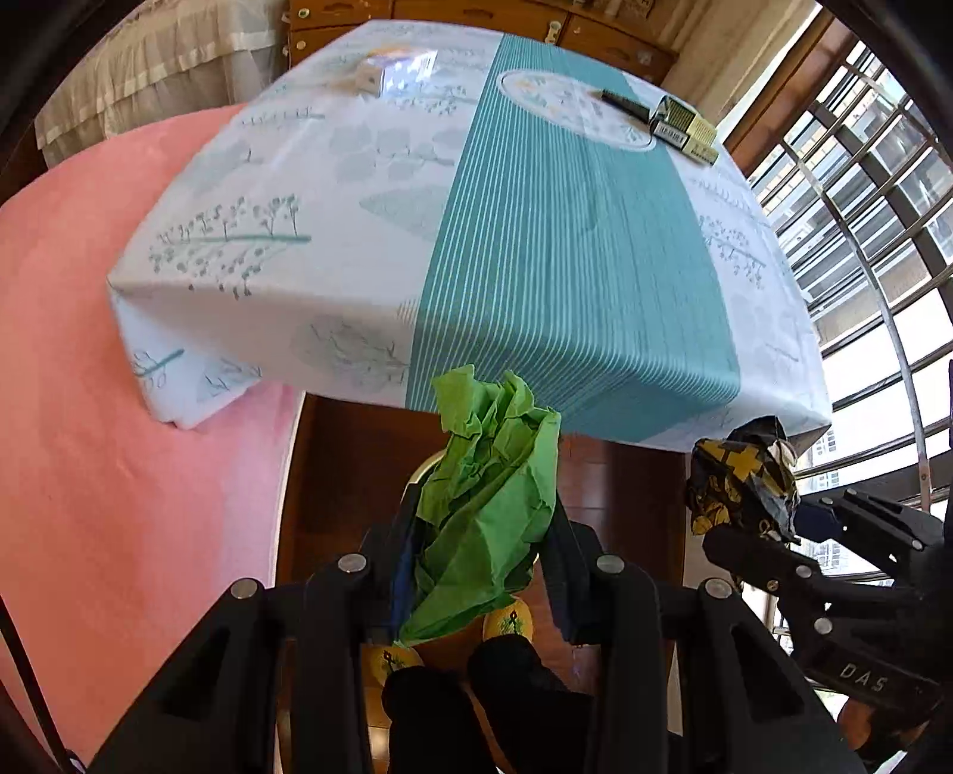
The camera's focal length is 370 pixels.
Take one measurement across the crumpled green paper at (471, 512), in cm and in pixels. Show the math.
Real size ≈ 3.7 cm
Endpoints: (415, 500), (547, 529)
Size in the image = √((547 − 415)² + (529 − 500)²) = 135 px
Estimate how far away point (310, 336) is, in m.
0.202
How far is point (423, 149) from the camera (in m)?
0.229
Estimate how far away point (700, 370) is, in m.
0.212
